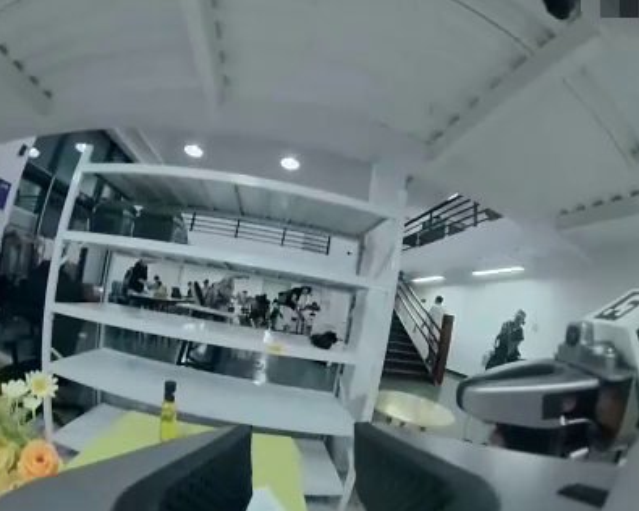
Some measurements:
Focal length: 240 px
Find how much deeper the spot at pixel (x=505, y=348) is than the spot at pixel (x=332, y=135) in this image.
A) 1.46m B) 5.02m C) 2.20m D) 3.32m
A
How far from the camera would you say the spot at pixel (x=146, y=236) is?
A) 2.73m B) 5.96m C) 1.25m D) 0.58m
C
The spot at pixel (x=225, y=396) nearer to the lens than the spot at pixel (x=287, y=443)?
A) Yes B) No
B
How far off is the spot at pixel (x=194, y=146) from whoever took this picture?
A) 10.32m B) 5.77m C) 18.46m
B
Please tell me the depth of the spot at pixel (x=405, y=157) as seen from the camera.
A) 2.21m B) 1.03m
A
